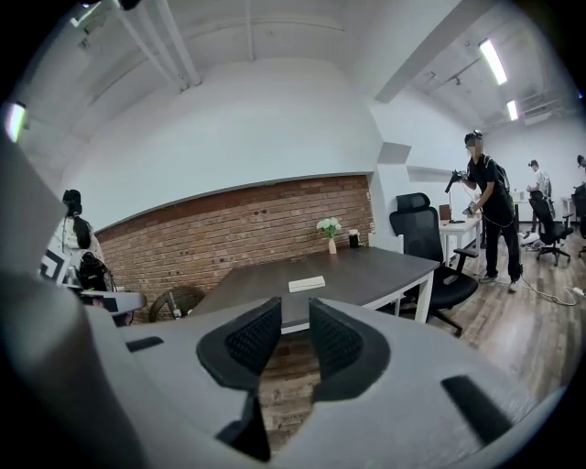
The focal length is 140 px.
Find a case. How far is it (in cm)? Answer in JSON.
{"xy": [306, 283], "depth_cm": 60.4}
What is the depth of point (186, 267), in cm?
107.6
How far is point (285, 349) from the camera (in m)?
0.957
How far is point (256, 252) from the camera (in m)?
1.161
